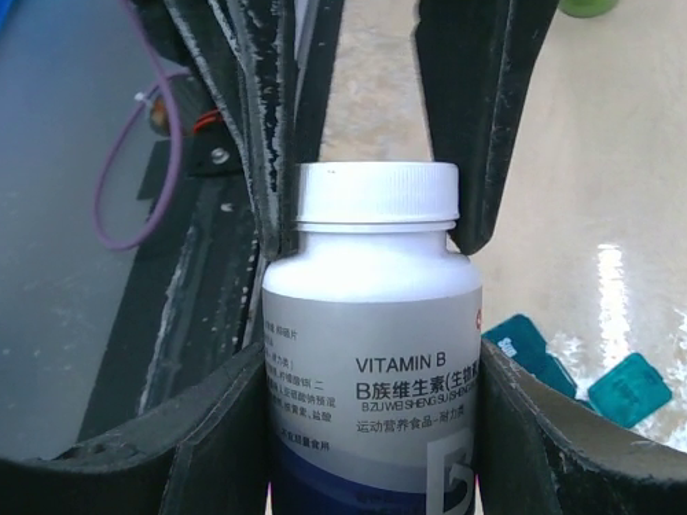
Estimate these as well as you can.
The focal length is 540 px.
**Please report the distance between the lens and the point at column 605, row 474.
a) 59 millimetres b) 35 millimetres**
a

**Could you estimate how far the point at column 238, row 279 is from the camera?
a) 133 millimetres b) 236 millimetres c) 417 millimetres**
c

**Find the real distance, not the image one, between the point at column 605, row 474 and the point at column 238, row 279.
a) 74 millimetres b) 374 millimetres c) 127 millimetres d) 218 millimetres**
b

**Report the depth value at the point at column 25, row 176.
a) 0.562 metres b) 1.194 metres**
a

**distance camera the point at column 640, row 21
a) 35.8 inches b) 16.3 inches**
b

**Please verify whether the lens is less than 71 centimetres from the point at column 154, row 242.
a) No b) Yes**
b

